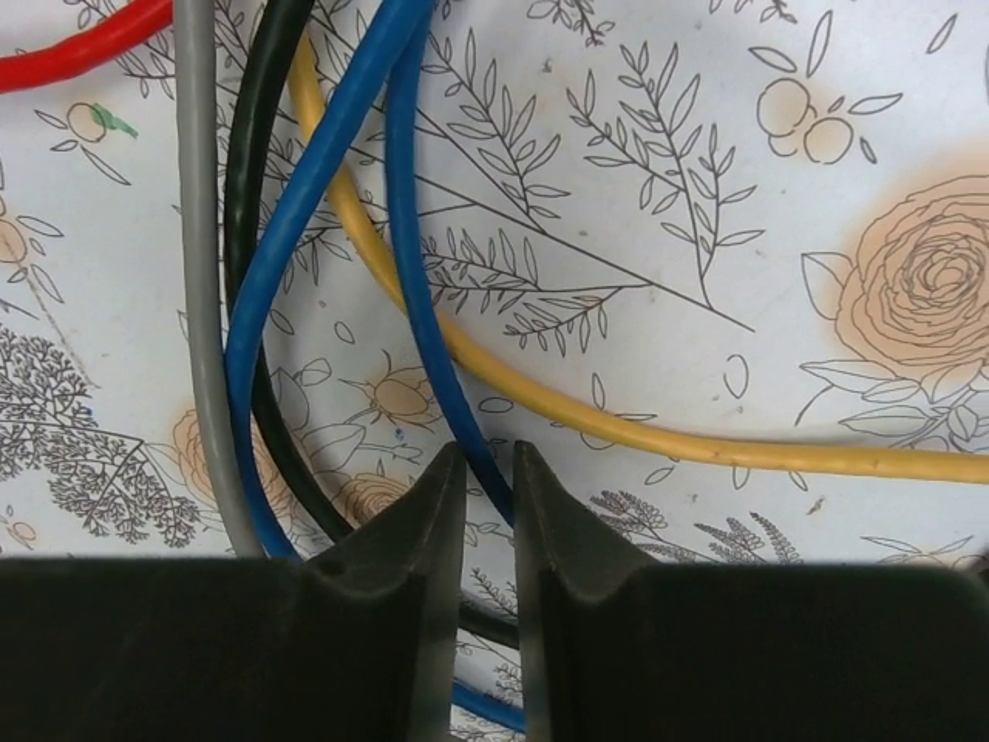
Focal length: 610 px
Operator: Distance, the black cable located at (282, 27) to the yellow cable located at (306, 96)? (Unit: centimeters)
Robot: The actual distance between the black cable located at (282, 27) and the yellow cable located at (306, 96) is close to 1.4 cm.
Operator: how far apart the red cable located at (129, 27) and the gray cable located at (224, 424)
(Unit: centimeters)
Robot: Straight-line distance, the red cable located at (129, 27) to the gray cable located at (224, 424): 7.7 cm.
